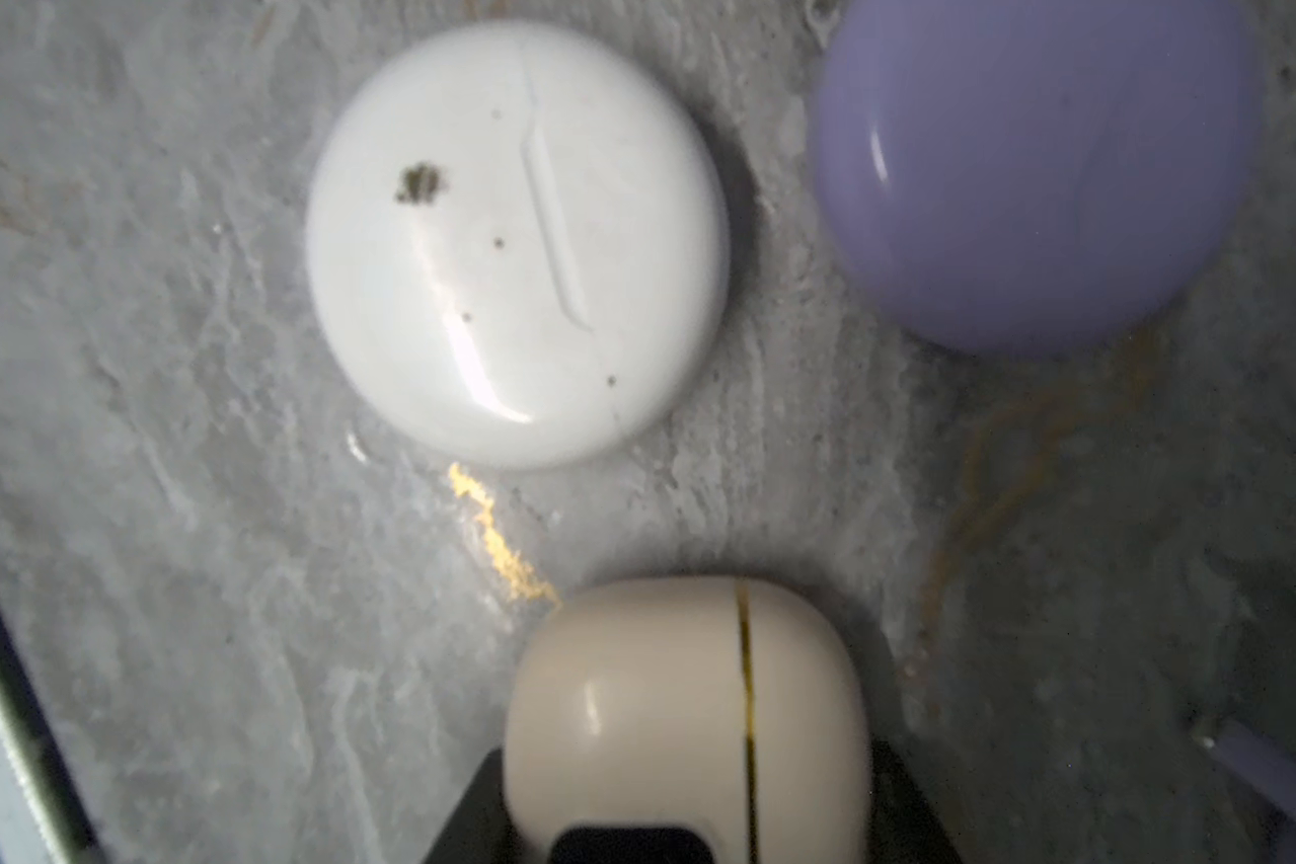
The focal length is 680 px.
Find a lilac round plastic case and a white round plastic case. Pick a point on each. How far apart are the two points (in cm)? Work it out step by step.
Lilac round plastic case: at (1036, 115), depth ≈ 7.3 cm
White round plastic case: at (518, 243), depth ≈ 7.4 cm
Offset in the image plane ≈ 5.7 cm
Depth offset = 7.4 - 7.3 = 0.1 cm
Total distance = sqrt(offset in the image plane^2 + depth offset^2) = sqrt(5.7^2 + 0.1^2) = 5.7 cm
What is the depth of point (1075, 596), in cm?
9.6
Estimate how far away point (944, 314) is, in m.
0.078
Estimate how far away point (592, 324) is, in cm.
7.5
